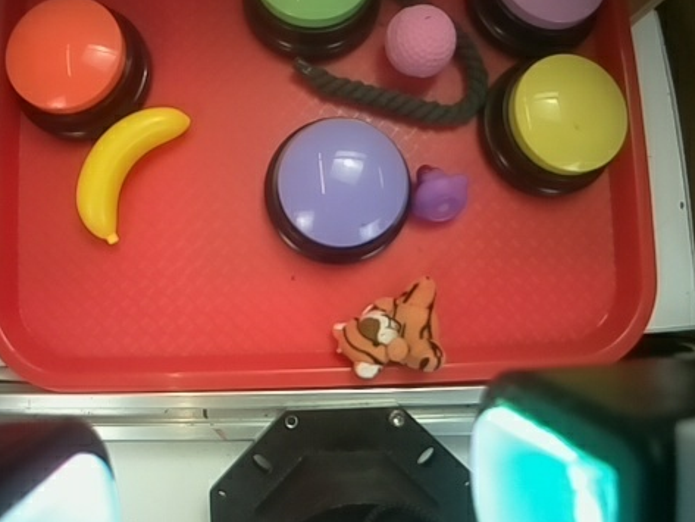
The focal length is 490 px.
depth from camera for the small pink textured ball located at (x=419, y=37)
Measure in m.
About 0.273 m from the camera.

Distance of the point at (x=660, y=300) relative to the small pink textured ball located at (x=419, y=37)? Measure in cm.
About 22.9 cm.

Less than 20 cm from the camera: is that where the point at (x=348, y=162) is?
nope

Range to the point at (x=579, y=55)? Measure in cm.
31.9 cm.

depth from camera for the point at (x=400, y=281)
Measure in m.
Around 0.301 m.

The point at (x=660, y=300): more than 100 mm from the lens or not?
yep

